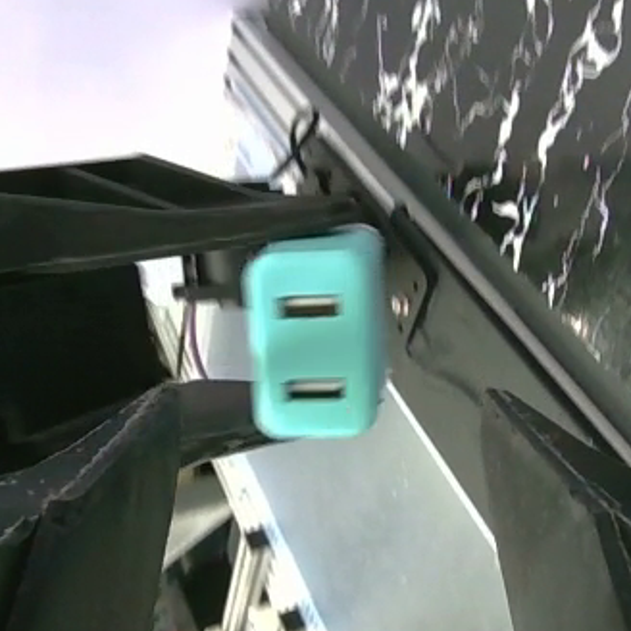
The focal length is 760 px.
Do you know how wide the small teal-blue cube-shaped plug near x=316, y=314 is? 28 mm.
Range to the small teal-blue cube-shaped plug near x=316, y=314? 155 mm.
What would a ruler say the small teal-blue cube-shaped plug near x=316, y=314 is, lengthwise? 42 mm.
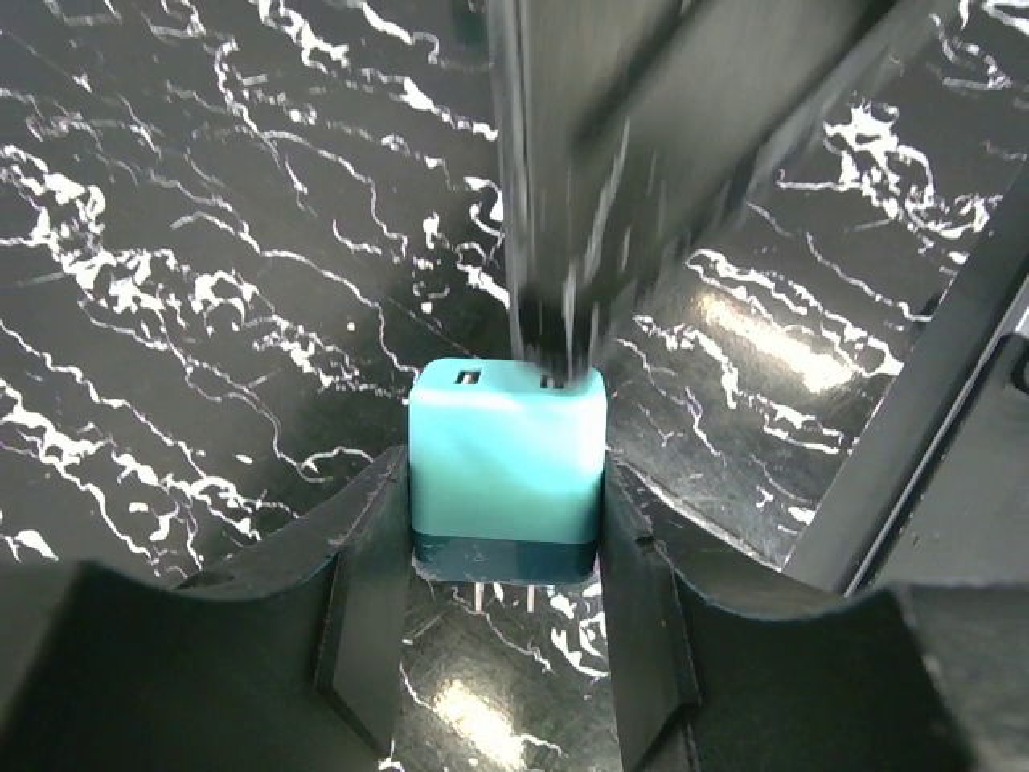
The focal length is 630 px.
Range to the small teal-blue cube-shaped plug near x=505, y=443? 124 mm.
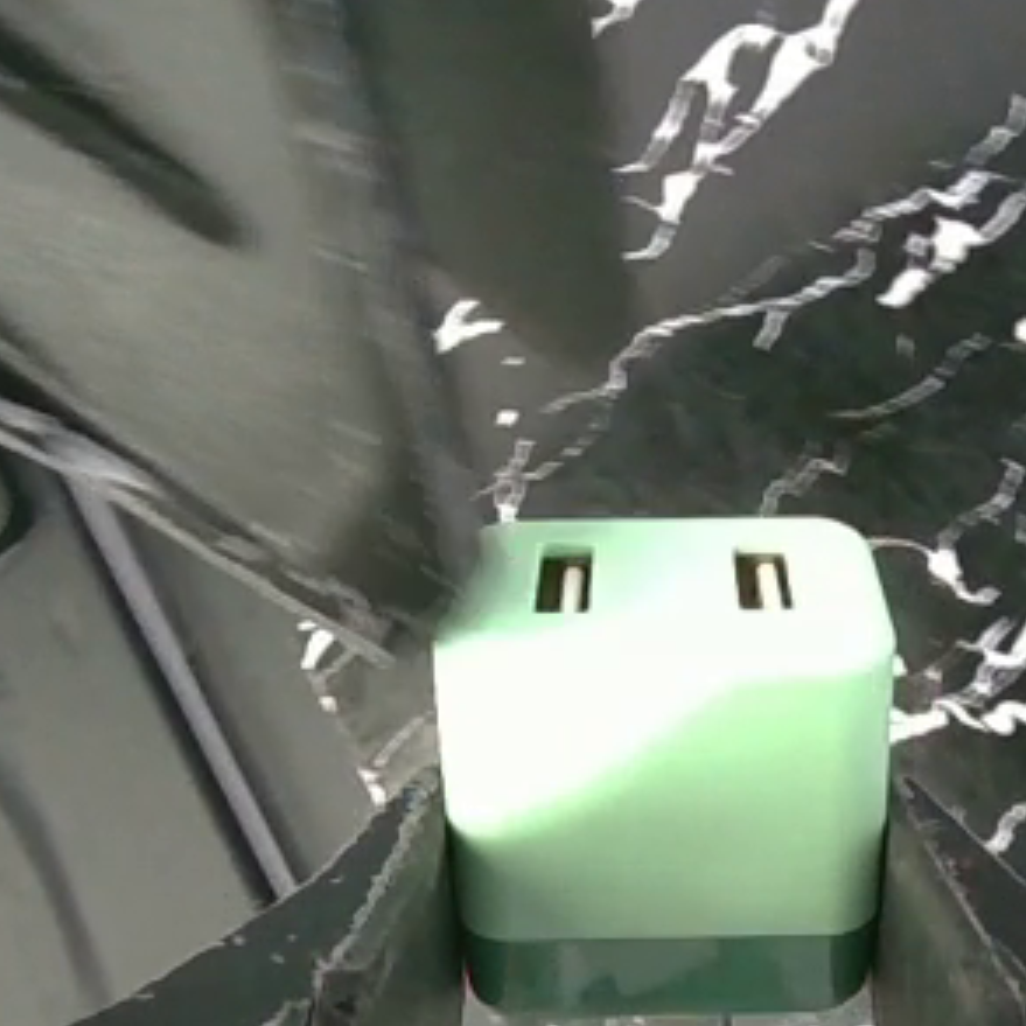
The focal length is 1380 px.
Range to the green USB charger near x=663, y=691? 115 mm.
